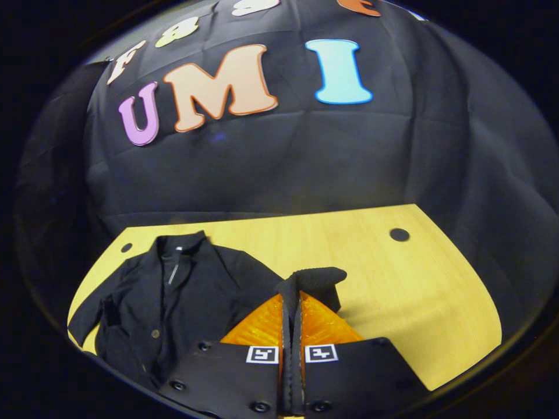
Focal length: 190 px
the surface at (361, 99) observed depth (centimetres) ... 44
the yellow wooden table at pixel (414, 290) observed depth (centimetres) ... 25
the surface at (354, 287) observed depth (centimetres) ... 30
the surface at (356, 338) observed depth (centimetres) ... 7
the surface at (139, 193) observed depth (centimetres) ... 70
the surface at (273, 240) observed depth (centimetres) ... 45
